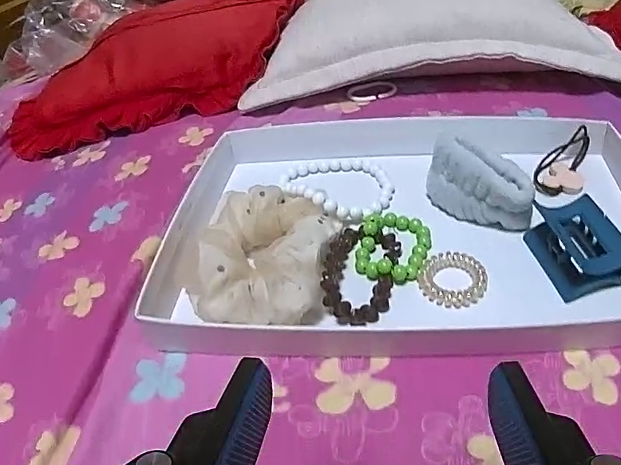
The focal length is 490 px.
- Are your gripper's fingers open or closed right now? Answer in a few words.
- Open, spread apart
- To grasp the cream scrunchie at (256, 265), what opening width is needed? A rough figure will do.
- The width of the cream scrunchie at (256, 265) is 3 inches.
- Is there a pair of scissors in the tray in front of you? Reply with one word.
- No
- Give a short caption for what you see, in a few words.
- Hair accessories and bracelets on a bed
